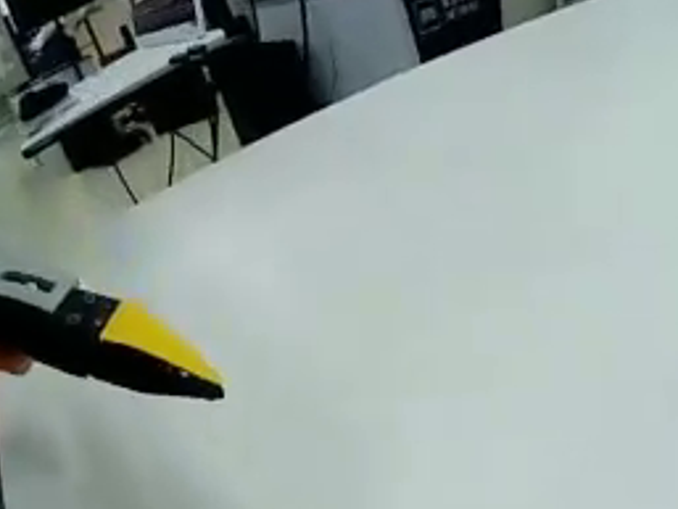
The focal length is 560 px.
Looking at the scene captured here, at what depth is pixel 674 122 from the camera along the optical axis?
0.398 m

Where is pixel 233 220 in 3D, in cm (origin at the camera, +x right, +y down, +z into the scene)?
(-8.4, -2.8, 44.4)

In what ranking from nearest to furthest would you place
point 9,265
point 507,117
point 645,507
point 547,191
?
point 645,507
point 9,265
point 547,191
point 507,117

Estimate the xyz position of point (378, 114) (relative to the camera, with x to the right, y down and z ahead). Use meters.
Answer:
(0.043, -0.145, 0.570)

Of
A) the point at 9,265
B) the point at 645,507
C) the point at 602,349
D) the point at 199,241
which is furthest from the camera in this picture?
the point at 199,241

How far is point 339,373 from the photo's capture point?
26.7 cm

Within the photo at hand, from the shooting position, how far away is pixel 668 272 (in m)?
0.261

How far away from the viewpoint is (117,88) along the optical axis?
56.9 cm

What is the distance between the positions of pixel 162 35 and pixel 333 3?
5.347 feet

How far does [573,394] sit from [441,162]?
25.2 centimetres

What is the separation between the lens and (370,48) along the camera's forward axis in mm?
2139

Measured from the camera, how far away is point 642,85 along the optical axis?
477mm

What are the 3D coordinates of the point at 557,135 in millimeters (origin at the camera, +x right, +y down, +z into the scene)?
(179, -97, 426)

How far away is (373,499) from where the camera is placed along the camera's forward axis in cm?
20.1

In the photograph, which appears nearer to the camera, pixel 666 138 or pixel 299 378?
pixel 299 378

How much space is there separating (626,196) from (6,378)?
0.437 meters

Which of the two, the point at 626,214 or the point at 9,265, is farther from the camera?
the point at 626,214

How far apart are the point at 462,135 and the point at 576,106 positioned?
0.115 m

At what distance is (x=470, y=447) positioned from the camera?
8.30 inches

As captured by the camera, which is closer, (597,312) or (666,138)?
(597,312)

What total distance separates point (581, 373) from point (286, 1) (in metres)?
2.450

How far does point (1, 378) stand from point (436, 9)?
2036 mm

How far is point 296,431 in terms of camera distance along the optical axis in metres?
0.241
